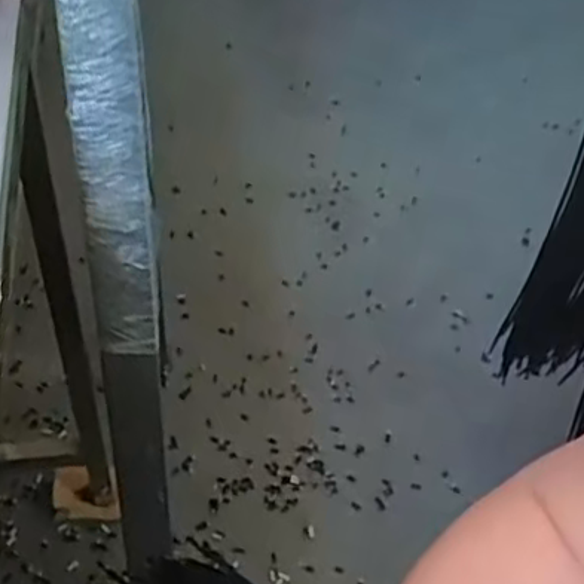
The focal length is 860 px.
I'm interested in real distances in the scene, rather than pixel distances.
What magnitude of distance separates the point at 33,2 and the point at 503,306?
98.2 cm

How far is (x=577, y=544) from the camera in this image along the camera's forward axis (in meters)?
0.325

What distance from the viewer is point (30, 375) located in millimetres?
1279

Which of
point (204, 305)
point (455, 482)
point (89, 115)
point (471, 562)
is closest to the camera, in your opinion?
point (471, 562)

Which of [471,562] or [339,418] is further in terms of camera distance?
[339,418]

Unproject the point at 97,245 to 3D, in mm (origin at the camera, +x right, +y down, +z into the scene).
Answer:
(-147, -34, 651)

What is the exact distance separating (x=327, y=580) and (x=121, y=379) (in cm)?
45.5

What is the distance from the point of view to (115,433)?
2.543 ft

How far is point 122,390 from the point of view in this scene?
764 millimetres

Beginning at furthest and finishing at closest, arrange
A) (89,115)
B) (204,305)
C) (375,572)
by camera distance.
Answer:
(204,305) → (375,572) → (89,115)

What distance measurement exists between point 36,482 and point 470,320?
2.426 ft

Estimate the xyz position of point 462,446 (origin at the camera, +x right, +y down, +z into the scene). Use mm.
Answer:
(235, 214, 1190)

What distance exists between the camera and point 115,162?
1.998 ft

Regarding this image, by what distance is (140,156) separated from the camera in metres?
0.609

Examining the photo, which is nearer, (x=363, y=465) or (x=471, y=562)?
(x=471, y=562)

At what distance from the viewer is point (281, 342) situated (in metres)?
1.340

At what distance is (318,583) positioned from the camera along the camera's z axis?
1.056m

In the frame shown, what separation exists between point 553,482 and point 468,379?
974 millimetres

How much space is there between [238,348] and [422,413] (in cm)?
30.2

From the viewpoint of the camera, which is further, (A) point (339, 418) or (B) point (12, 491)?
(A) point (339, 418)

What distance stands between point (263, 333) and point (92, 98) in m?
0.809

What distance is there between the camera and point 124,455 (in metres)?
0.785

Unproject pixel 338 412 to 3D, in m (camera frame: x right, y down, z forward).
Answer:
(0.066, 0.174, 1.241)
